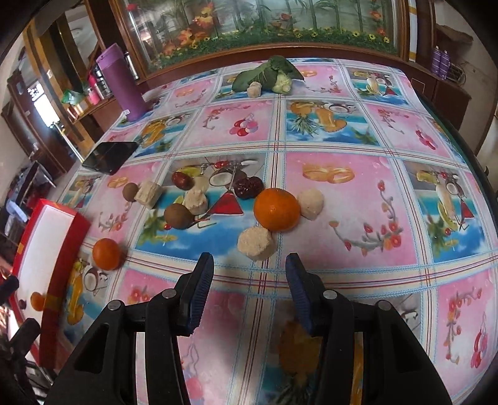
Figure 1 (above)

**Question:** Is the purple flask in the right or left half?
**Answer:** Left

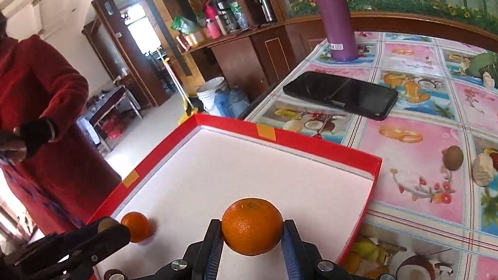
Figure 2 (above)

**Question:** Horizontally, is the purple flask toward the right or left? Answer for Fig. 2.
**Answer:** Right

